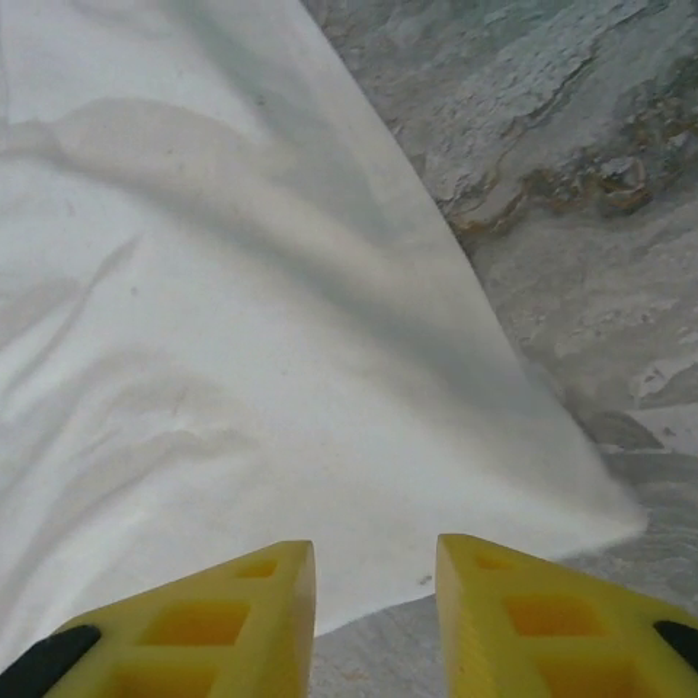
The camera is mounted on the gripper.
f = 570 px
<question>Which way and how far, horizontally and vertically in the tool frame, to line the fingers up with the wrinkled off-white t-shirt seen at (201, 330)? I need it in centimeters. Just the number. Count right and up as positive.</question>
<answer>(-9.1, -4.9)</answer>
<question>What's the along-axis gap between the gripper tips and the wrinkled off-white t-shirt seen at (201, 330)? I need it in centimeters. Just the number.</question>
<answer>21.1</answer>
